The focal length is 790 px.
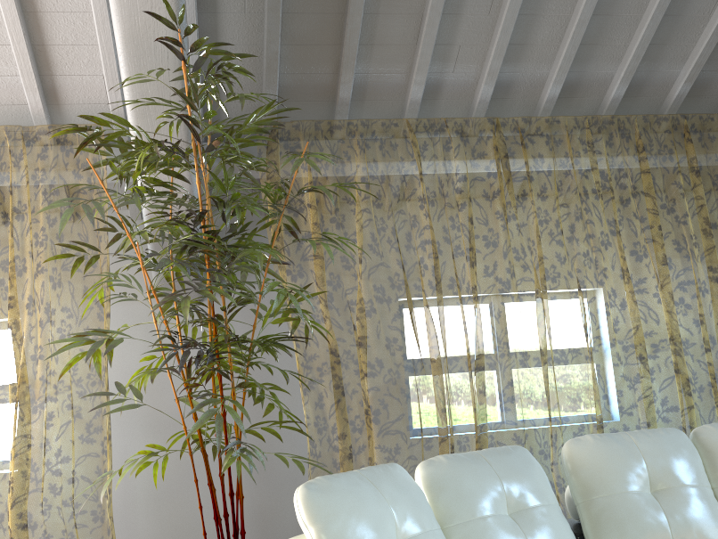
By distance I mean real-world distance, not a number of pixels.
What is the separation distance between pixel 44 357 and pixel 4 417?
3.33 ft

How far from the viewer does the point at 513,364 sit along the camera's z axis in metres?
9.76

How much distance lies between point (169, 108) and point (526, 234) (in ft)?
23.3

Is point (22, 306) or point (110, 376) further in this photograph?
point (22, 306)

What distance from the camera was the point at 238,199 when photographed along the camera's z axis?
2994 mm

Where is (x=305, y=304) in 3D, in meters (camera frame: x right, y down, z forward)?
(-0.73, 0.47, 10.69)

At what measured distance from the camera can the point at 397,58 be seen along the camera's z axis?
176 inches

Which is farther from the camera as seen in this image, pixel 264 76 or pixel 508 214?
pixel 508 214

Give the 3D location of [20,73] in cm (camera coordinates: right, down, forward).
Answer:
(-178, -103, 410)

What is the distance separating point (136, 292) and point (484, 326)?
5.94 metres

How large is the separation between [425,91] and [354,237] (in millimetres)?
6132

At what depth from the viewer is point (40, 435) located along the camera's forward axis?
10.6 metres

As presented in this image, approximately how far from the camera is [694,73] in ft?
15.8

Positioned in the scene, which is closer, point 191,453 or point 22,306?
point 191,453

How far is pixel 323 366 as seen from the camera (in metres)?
10.4

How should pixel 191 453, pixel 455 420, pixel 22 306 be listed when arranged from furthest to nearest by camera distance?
pixel 22 306 > pixel 455 420 > pixel 191 453

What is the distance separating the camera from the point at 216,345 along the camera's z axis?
298 cm

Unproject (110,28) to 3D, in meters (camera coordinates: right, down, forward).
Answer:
(-1.26, -1.22, 3.95)

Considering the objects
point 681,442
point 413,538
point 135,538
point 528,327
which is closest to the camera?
point 413,538

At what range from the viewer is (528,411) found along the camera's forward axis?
952 centimetres

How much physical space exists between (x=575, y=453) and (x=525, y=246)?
6992 mm

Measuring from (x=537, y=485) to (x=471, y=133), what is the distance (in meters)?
8.37

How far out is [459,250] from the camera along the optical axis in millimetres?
10321
